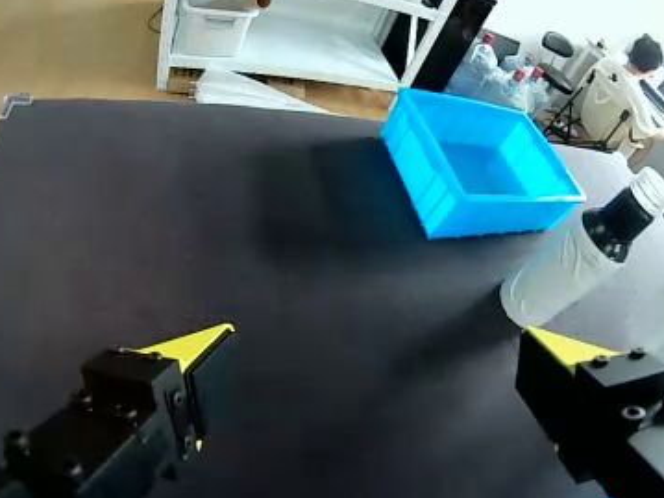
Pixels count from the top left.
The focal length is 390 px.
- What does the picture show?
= A two-fingered gripper is over a dark tabletop with an empty blue bin and a bottle with a white cap, in a room with shelving and a person in the background.
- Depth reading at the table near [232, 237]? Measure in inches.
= 12.8
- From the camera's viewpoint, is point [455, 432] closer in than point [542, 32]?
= yes
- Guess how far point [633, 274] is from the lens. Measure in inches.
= 19.5
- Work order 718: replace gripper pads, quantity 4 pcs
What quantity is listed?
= 4 pcs
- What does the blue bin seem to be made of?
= Plastic
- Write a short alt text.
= Robot gripper above a dark table holding a blue bin and a bottle.
